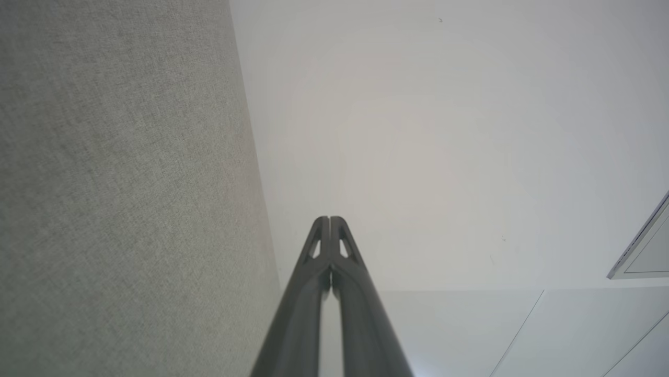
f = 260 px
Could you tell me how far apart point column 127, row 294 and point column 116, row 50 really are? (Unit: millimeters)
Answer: 155 mm
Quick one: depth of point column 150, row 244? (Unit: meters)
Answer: 0.181 m
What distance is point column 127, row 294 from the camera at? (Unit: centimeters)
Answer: 16.2 cm
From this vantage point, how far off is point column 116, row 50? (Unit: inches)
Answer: 6.0 in
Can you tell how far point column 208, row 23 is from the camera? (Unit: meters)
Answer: 0.266 m
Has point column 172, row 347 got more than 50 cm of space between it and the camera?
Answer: no
